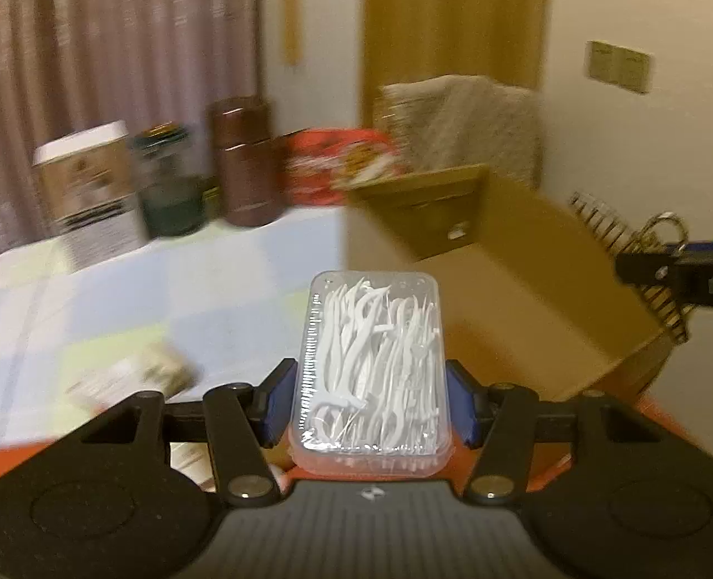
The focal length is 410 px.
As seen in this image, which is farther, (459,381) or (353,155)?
(353,155)

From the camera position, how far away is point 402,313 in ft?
0.522

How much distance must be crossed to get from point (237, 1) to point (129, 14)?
385 millimetres

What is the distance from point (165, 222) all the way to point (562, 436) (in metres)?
0.629

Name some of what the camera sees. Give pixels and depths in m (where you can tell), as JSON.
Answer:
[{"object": "glass jar", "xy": [169, 188]}, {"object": "snack packet", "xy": [339, 160], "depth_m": 0.661}, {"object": "thermos", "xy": [244, 165], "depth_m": 0.586}, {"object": "pastel checked cloth", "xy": [160, 304], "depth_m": 0.489}]

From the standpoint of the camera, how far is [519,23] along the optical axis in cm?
76.4

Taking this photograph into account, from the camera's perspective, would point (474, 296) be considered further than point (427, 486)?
Yes

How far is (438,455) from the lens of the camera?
12.2 centimetres

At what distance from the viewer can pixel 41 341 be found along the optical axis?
417 mm

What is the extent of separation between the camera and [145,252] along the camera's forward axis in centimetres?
58.4

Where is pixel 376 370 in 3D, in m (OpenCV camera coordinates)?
(0.007, 0.028, 0.144)

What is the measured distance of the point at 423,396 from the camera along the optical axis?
136 millimetres

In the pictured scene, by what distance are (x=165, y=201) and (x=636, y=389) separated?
65.0cm

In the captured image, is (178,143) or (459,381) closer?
(459,381)

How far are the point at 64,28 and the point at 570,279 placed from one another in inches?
60.75

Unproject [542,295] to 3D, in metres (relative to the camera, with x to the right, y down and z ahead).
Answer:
(0.238, 0.010, 0.495)

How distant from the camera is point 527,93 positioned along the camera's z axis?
0.822m

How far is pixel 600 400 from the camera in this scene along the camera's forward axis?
87 mm
